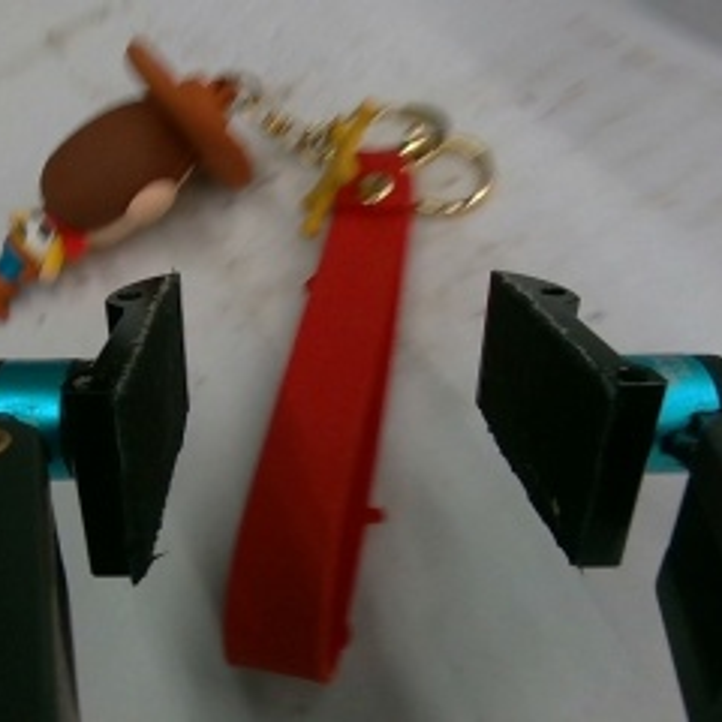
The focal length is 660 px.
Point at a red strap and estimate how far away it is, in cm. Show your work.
Location: (329, 452)
Edges: (278, 399), (380, 425)
Size in the image = √((380 - 278)² + (425 - 399)²) = 105 px
Actual size ≈ 1.9 cm
Distance from the camera = focal length × actual size / size in the image = 660 × 1.9 / 105 = 11.9 cm
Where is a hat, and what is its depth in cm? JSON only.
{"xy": [191, 115], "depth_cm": 13.7}
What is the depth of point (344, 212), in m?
0.144
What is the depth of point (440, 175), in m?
0.154
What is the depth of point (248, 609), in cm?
10.3
